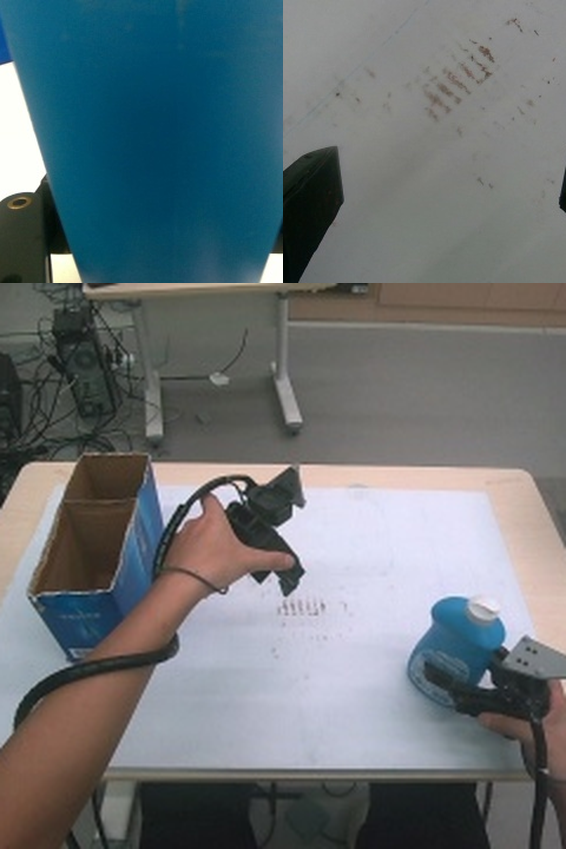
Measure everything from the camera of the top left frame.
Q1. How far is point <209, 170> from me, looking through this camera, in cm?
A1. Approximately 5.2 centimeters

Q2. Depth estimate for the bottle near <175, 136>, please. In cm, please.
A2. Approximately 4.8 centimeters

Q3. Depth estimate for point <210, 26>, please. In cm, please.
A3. Approximately 3.8 centimeters

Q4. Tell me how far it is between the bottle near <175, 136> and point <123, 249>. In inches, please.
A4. Approximately 1.4 inches

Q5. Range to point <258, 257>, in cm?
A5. Approximately 7.2 centimeters

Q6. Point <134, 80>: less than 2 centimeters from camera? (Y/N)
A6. N

